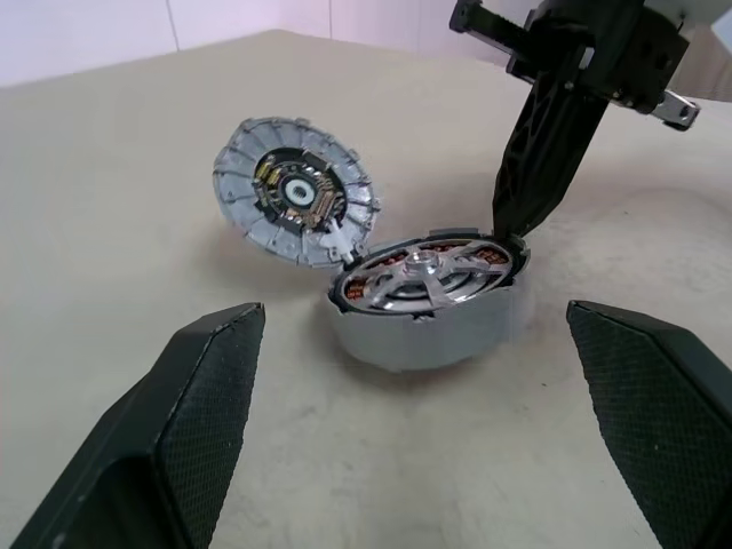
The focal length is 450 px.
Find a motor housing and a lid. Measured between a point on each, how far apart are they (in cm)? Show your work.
Motor housing: at (426, 321), depth ≈ 16.8 cm
Lid: at (296, 190), depth ≈ 22.4 cm
Difference in the image plane ≈ 8.2 cm
Depth difference = 22.4 - 16.8 = 5.6 cm
Straight-line distance = √(difference in the image plane² + depth difference²) = √(8.2² + 5.6²) = 9.9 cm
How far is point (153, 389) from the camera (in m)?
0.06
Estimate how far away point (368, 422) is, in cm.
17.4
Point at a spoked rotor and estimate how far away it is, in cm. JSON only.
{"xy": [426, 271], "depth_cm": 19.6}
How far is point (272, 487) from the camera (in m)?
0.15
